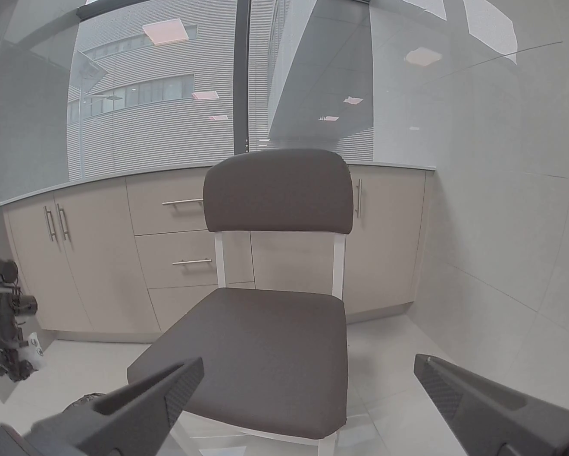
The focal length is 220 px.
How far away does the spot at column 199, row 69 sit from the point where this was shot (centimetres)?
107 cm

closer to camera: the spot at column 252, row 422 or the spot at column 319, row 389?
the spot at column 252, row 422

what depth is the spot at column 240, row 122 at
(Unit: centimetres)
114 cm

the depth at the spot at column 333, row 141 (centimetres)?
131 cm

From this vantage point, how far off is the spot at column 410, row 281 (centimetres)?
96 cm

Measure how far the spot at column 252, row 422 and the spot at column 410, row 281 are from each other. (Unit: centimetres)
99 cm

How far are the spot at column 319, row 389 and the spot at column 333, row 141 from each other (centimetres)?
132 cm

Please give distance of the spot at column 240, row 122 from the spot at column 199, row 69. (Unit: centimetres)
40 cm

